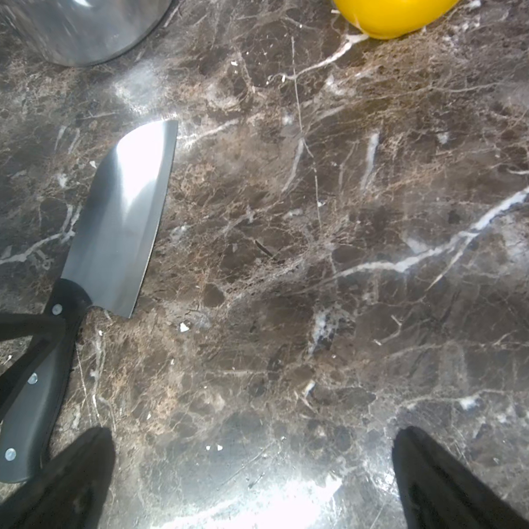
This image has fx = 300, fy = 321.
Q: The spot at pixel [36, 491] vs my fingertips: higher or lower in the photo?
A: lower
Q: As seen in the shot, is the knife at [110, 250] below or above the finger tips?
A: above
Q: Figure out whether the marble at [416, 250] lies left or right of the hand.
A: right
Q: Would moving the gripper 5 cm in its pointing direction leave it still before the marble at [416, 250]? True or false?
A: true
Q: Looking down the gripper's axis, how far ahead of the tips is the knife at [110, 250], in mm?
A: roughly 153 mm
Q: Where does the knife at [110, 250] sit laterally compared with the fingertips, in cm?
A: left by 11 cm
